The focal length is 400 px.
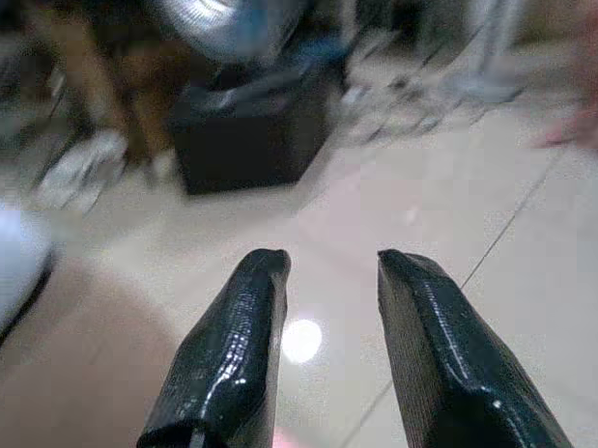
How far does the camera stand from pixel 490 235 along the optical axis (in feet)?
3.574

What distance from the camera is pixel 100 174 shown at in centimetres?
135.9

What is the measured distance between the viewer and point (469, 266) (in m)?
1.010

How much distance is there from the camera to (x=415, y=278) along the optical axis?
0.243 feet

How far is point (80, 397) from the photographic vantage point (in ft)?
1.448

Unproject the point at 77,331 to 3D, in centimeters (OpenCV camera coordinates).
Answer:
(-28.8, 14.0, 51.2)

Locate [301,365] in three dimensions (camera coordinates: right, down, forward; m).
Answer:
(0.006, 0.311, 0.862)

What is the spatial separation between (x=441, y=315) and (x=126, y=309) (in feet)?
1.868

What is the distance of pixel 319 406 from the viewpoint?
0.799 meters

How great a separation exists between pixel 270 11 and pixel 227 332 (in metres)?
1.220

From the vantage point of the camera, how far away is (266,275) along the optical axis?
0.247 feet

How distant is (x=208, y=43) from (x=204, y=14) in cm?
7.4

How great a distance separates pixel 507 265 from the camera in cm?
100.8

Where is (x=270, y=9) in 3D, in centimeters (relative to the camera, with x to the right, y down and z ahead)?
(-7.9, -60.6, 111.0)

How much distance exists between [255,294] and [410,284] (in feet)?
0.094

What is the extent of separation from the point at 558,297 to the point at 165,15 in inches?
47.32

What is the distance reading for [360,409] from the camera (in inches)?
31.16
